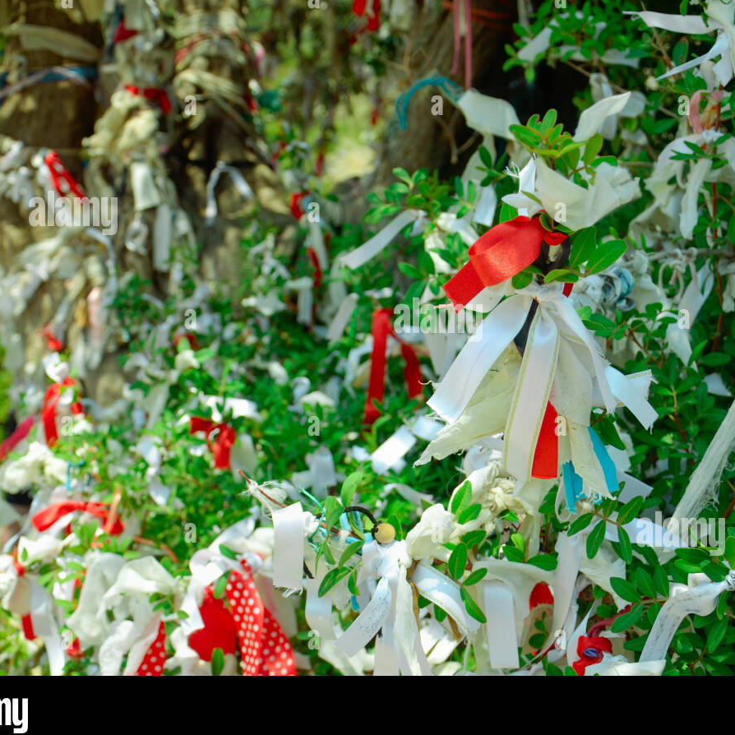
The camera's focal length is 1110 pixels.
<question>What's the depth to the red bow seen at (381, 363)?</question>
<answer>Depth: 126.3 centimeters.</answer>
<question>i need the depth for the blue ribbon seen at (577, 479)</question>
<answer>About 87.9 centimeters from the camera.</answer>
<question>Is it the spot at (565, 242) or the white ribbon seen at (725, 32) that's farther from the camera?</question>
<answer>Probably the white ribbon seen at (725, 32).</answer>
